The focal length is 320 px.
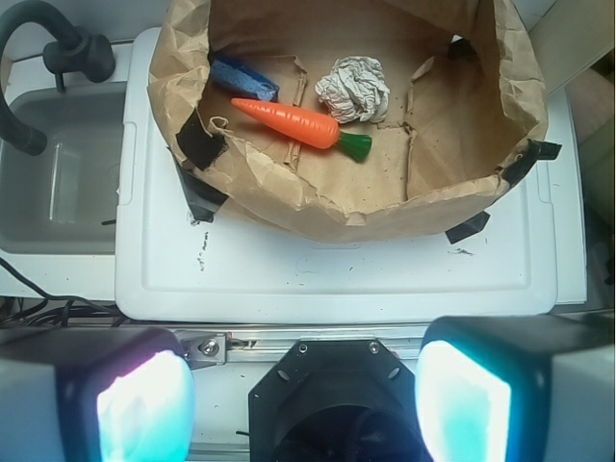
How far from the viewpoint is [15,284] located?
0.315 m

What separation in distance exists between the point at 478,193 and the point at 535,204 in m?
0.185

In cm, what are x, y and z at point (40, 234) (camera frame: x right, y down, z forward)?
(-29.1, -0.2, 34.8)

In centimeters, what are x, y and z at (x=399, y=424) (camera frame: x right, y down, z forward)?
(6.9, 12.2, 19.9)

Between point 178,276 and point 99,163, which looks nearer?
point 178,276

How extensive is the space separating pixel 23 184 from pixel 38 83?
119 mm

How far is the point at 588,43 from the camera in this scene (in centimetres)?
22.3

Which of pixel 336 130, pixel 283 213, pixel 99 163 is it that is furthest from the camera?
pixel 99 163

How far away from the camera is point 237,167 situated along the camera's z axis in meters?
0.178

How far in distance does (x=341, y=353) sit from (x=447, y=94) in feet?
0.844

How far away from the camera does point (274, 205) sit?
179mm

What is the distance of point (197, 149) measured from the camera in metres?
0.177

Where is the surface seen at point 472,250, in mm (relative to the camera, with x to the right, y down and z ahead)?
(165, 14, 287)

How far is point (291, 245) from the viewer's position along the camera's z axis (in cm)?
29.1

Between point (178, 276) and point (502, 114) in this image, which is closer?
point (502, 114)

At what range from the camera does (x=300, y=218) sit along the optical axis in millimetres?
178

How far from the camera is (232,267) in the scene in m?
0.291

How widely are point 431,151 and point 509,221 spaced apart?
10.0 centimetres

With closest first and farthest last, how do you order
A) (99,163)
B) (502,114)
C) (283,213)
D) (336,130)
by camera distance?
(283,213) → (502,114) → (336,130) → (99,163)

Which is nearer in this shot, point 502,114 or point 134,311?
point 502,114

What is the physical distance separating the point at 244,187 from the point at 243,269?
0.125 meters

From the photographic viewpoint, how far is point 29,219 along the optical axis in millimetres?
353

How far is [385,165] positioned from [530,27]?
20.3 cm
